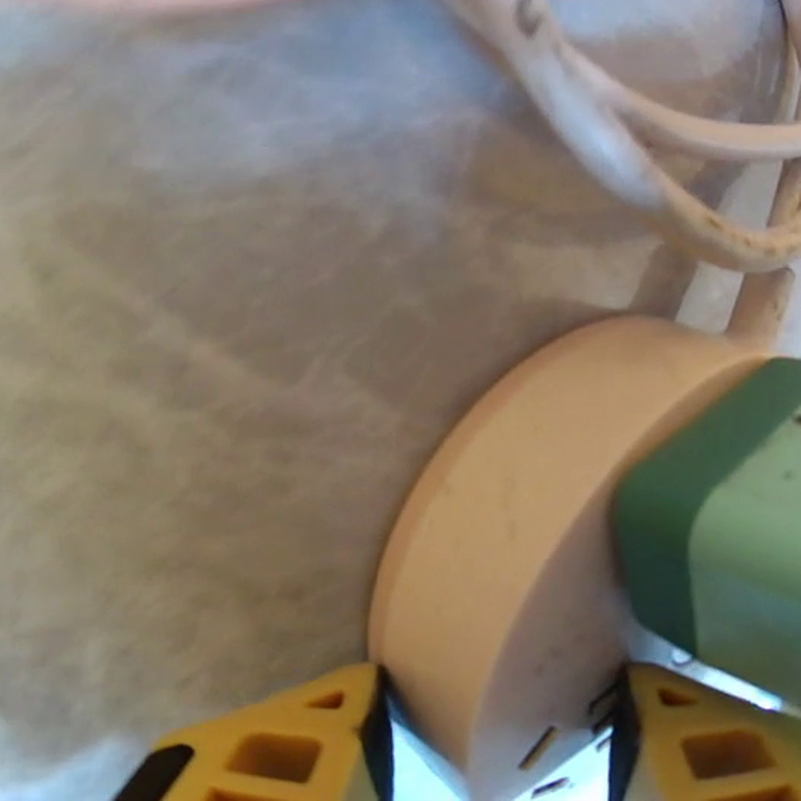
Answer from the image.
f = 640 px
The gripper tips — how far from the round socket at (503, 515)?
=> 3.1 cm from the fingertips.
